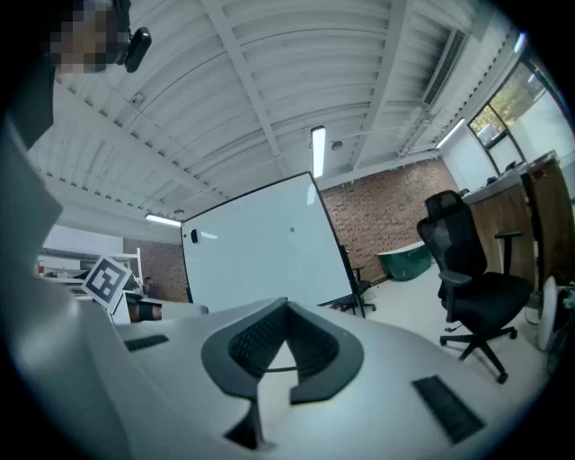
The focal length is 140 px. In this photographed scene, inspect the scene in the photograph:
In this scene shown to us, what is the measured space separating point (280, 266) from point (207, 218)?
2.363 feet

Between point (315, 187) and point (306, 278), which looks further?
point (315, 187)

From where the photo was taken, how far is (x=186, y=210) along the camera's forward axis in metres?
2.834

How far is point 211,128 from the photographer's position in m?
1.404

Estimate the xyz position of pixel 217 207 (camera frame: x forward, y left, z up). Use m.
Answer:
(1.033, 0.564, 0.171)

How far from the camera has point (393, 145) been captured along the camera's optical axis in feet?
8.566

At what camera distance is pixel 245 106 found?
1.294 metres

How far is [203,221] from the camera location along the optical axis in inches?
40.66

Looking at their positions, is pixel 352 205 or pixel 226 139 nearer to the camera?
pixel 226 139

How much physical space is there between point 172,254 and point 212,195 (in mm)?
2905

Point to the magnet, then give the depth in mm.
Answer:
(292, 229), 908 mm

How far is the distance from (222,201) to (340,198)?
9.089 feet

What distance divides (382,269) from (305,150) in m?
3.024

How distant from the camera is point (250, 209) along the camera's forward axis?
98.2 cm

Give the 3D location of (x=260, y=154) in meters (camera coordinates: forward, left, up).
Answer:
(2.162, 0.465, 1.281)

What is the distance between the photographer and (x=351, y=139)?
2.362 metres

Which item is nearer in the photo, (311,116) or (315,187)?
(315,187)

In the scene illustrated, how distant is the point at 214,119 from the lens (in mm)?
1301
